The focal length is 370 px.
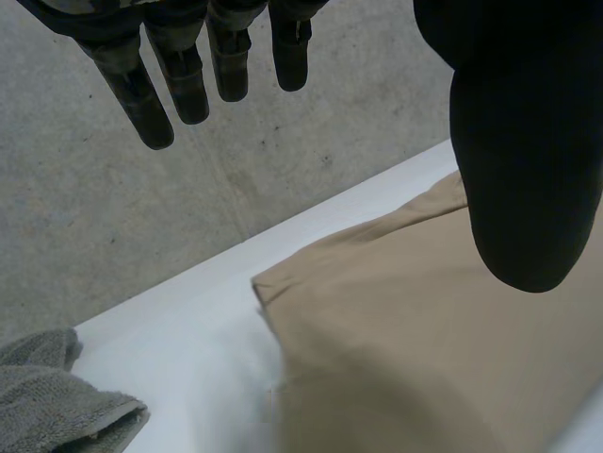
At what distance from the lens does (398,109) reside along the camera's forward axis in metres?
0.81

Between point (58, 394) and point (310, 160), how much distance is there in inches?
22.33

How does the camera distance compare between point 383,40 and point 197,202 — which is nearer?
point 197,202

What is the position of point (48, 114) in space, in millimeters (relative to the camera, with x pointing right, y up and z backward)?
(-383, 173, -553)

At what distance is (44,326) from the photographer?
22.90 inches

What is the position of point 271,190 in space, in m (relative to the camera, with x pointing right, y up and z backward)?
(-0.059, 0.076, -0.710)

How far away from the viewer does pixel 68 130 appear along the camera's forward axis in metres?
0.56

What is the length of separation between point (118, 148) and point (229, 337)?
1.343 ft

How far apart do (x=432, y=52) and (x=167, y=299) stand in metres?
0.76

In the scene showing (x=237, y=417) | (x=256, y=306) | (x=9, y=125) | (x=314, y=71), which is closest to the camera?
(x=237, y=417)

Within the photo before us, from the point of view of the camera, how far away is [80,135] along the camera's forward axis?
57.2 cm

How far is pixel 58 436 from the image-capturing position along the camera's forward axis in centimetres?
24.2

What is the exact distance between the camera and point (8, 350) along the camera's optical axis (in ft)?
1.38

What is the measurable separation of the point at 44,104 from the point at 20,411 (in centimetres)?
46.5

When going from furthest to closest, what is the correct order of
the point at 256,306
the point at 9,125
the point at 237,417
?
the point at 9,125 → the point at 256,306 → the point at 237,417

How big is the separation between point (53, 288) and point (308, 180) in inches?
18.76

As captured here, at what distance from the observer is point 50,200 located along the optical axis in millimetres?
566

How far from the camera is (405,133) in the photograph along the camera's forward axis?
32.38 inches

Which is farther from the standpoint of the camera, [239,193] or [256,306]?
[239,193]

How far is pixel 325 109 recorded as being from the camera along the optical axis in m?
0.74

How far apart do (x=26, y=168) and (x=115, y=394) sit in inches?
17.42

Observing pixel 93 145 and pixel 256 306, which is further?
pixel 93 145

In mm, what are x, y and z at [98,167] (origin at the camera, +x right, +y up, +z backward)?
(-326, 99, -588)
